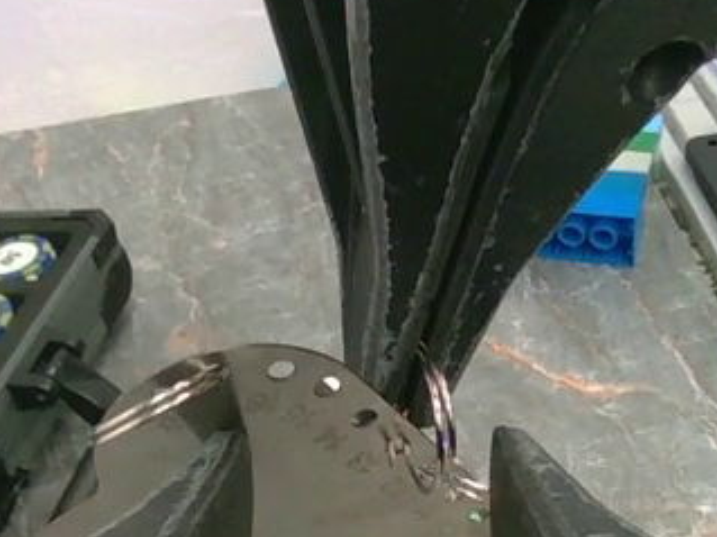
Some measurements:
Which is closest to the camera between the spot at pixel (192, 239) and the spot at pixel (225, 108)? Answer in a sentence.
Answer:
Of the spot at pixel (192, 239) and the spot at pixel (225, 108), the one in front from the camera's view is the spot at pixel (192, 239).
What distance separates the spot at pixel (82, 237) from the camera in cm? Answer in a sentence.
Answer:
In this image, the depth of the spot at pixel (82, 237) is roughly 48.8 centimetres.
Which has more distance from the camera: the spot at pixel (700, 176) or the spot at pixel (138, 472)? Answer in a sentence.
Answer:
Seen from the camera, of the spot at pixel (138, 472) and the spot at pixel (700, 176) the further one is the spot at pixel (700, 176).
depth of the spot at pixel (459, 396)
[cm] Answer in a sentence.
Answer:
The distance between the lens and the spot at pixel (459, 396) is 43.9 centimetres.
Can you estimate how far the spot at pixel (459, 396) is from the spot at pixel (82, 237) in cm? Answer in a sentence.
Answer:
The spot at pixel (82, 237) and the spot at pixel (459, 396) are 20.3 centimetres apart.
The spot at pixel (111, 459) closer than 30 centimetres to the lens?
Answer:
yes
